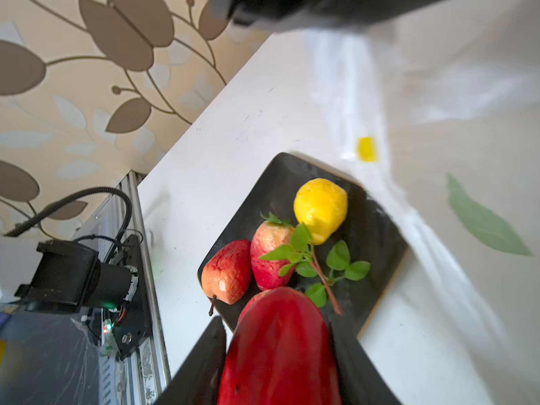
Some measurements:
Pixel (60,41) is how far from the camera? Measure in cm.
41.7 cm
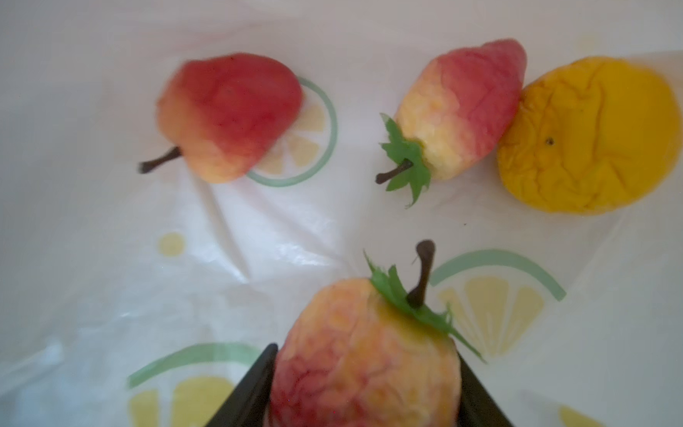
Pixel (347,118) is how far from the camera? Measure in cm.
15.7 cm
